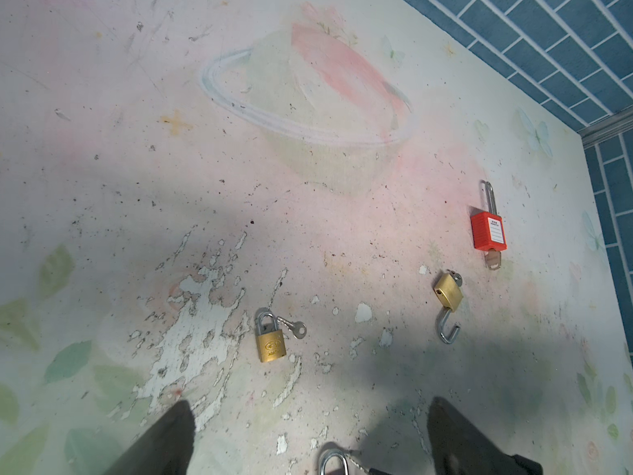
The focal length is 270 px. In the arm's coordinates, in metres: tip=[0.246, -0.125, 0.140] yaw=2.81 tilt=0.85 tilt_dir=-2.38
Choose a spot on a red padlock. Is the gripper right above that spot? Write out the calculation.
Red padlock: at (485, 222)
Spot straight below the gripper: (222, 369)
Error right in the picture ≈ 0.323 m
Error up in the picture ≈ 0.155 m
Picture right, in the arm's axes = (cos(yaw), sin(yaw)) = (cos(2.81), sin(2.81)) = (-0.946, 0.326)
Picture up, in the arm's axes = (-sin(yaw), cos(yaw)) = (-0.326, -0.946)
Move = error right × picture right + error up × picture up = 0.323 × (-0.946, 0.326) + 0.155 × (-0.326, -0.946) = (-0.356, -0.041) m
New position = tip + move = (0.246, -0.125) + (-0.356, -0.041) = (-0.110, -0.166) m
Distance to move = √((-0.356)² + (-0.041)²) = 0.358 m
Lined up (within 0.02 m)? 0.358 ≥ 0.02, so no
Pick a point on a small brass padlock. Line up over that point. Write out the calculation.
Small brass padlock: at (271, 345)
Spot straight below the gripper: (222, 369)
Error right in the picture ≈ 0.034 m
Error up in the picture ≈ 0.016 m
Picture right, in the arm's axes = (cos(yaw), sin(yaw)) = (cos(2.81), sin(2.81)) = (-0.946, 0.326)
Picture up, in the arm's axes = (-sin(yaw), cos(yaw)) = (-0.326, -0.946)
Move = error right × picture right + error up × picture up = 0.034 × (-0.946, 0.326) + 0.016 × (-0.326, -0.946) = (-0.037, -0.004) m
New position = tip + move = (0.246, -0.125) + (-0.037, -0.004) = (0.209, -0.129) m
Distance to move = √((-0.037)² + (-0.004)²) = 0.037 m
Lined up to begin with (within 0.02 m)? 0.037 ≥ 0.02, so no
